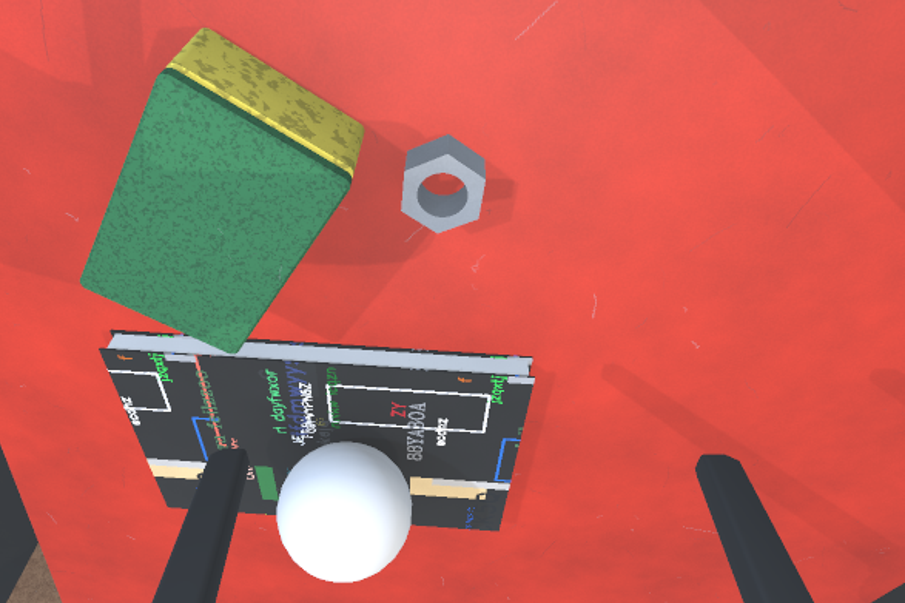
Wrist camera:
Question: How far to the side of the end effector does the ball seen at (344, 512) lie (centimetres)?
Answer: left: 4.0 centimeters

Question: how much left or right till im lined up with the sponge seen at (221, 193)
(Unit: centimetres)
Answer: left: 6.8 centimeters

Question: Q: lateral offset of the nut seen at (447, 205) from the end effector's fingertips. (Unit: centimetres)
Answer: left: 0.2 centimeters

Question: Along the line the hand is pointing, how far ahead of the fingertips does the book seen at (321, 401) lie (centimetres)?
Answer: approx. 10.8 centimeters

